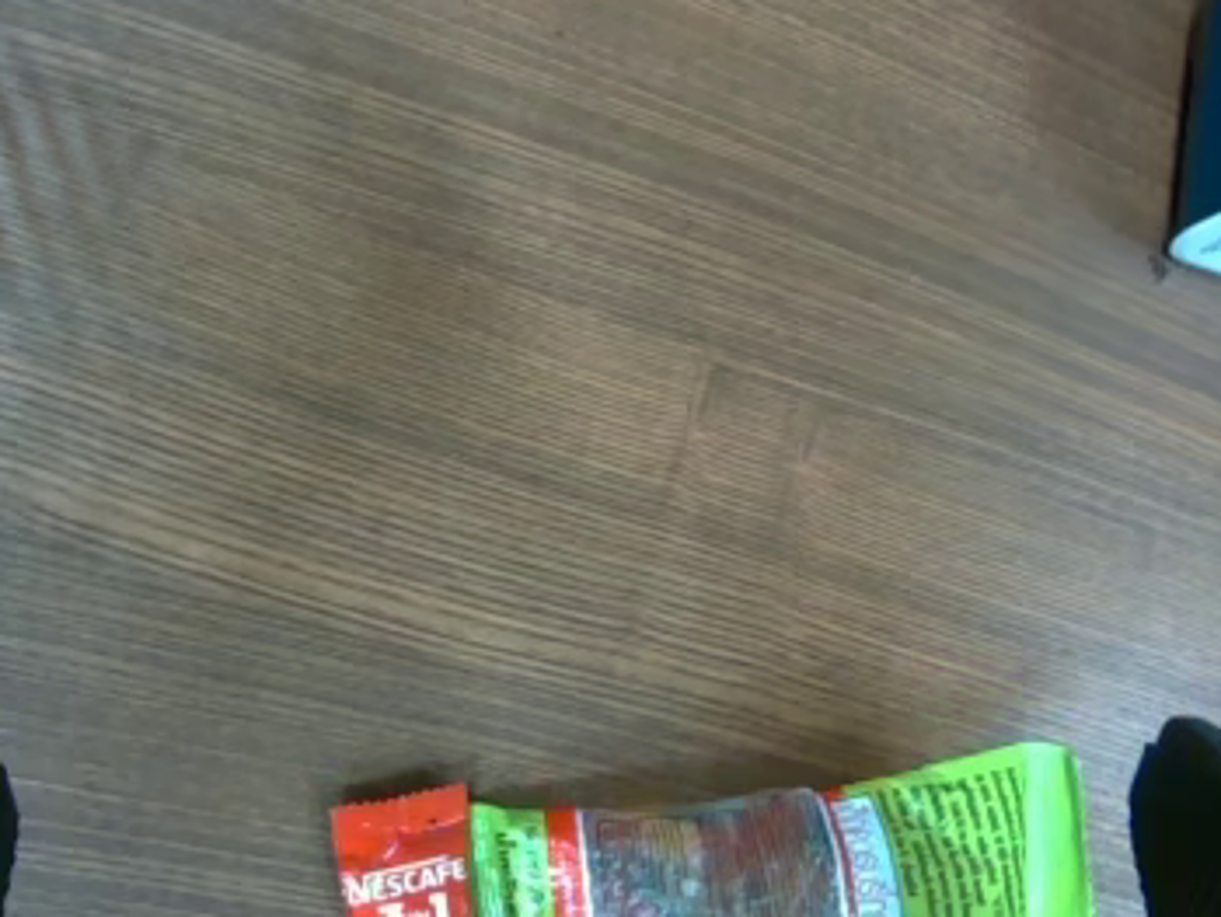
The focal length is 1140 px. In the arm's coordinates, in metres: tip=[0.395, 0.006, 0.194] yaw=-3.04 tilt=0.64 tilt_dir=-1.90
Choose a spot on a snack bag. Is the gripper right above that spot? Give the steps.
Snack bag: pixel (891, 890)
Spot straight below the gripper: (333, 602)
Error right in the picture ~ 0.139 m
Error up in the picture ~ -0.070 m
Picture right, in the arm's axes = (cos(yaw), sin(yaw)) = (cos(-3.04), sin(-3.04)) = (-0.995, -0.101)
Picture up, in the arm's axes = (-sin(yaw), cos(yaw)) = (0.101, -0.995)
Move = error right * picture right + error up * picture up = 0.139 * (-0.995, -0.101) + (-0.070) * (0.101, -0.995) = (-0.145, 0.056) m
Goal = tip + move = (0.395, 0.006) + (-0.145, 0.056) = (0.250, 0.062) m
Length of the move = sqrt((-0.145)**2 + 0.056**2) = 0.155 m
Lined up (within 0.02 m)? 0.155 >= 0.02, so no
